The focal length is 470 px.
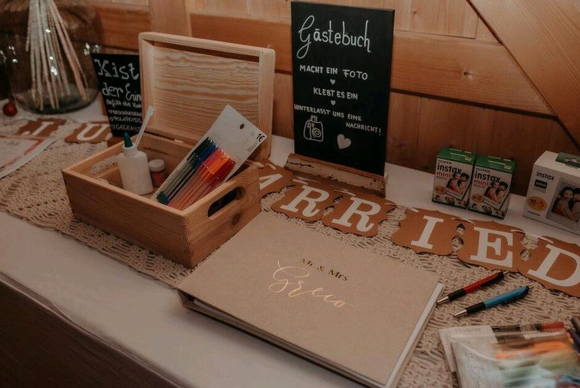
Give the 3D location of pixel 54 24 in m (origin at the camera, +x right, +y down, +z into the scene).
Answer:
(-0.70, -0.51, 1.42)

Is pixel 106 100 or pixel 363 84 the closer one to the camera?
pixel 363 84

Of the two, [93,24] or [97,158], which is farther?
[93,24]

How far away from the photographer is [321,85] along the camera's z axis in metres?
1.06

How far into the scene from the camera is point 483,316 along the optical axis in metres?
0.74

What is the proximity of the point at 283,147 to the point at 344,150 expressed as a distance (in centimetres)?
28

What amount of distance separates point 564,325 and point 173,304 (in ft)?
2.00

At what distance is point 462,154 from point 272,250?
17.8 inches

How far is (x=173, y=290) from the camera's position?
84 cm

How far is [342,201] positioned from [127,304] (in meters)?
0.48

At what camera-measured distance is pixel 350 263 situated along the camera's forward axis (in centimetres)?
82

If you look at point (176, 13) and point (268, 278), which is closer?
point (268, 278)

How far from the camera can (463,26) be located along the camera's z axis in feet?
3.25

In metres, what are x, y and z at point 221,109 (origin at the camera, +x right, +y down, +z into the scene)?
(-0.15, -0.19, 1.05)

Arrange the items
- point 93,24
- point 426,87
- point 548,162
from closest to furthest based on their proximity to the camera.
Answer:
point 548,162 < point 426,87 < point 93,24

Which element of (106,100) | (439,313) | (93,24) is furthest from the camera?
(93,24)

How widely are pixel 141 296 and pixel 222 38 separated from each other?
2.58 ft

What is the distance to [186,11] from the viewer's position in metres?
1.35

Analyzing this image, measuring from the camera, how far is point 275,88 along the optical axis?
1.35m

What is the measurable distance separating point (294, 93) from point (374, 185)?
283 mm

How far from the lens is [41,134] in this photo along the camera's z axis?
4.65 ft

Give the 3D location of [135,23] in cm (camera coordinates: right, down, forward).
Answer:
(-48, -53, 149)

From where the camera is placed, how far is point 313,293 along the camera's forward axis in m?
0.76
